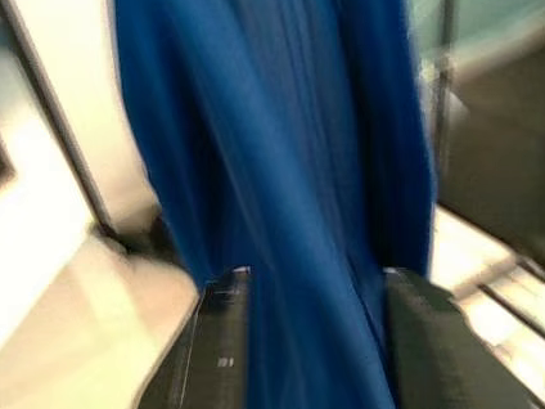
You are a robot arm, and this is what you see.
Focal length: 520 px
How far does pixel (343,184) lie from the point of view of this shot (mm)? 121 mm.
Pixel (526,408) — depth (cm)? 6.9 cm.
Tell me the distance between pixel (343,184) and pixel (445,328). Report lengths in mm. 48 mm.
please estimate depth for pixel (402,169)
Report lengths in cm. 12.0 cm.
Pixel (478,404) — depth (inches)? 2.7 in.
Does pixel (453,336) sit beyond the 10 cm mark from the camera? No.
